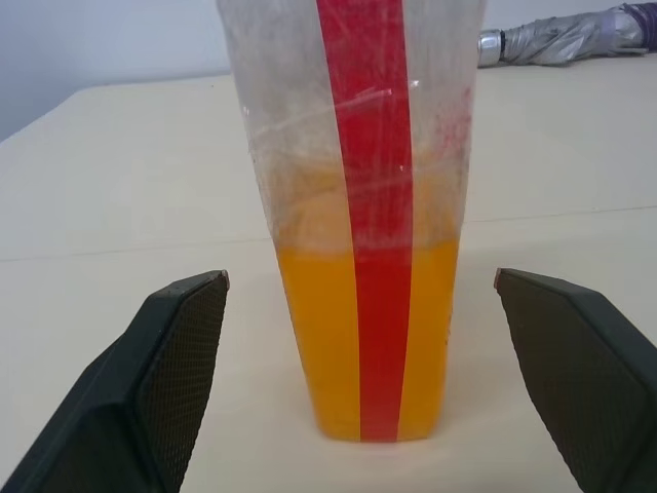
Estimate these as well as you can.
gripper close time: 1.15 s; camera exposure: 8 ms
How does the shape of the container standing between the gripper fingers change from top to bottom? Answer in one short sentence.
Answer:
It tapers, getting narrower toward the bottom.
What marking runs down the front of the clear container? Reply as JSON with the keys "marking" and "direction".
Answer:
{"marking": "stripe", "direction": "vertical"}
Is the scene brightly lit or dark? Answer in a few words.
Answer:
Brightly lit
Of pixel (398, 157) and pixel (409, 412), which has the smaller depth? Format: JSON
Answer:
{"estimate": "pixel (398, 157)"}
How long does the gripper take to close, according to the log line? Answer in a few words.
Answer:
1.15 s
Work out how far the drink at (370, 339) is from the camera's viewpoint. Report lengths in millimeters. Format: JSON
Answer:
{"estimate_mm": 103}
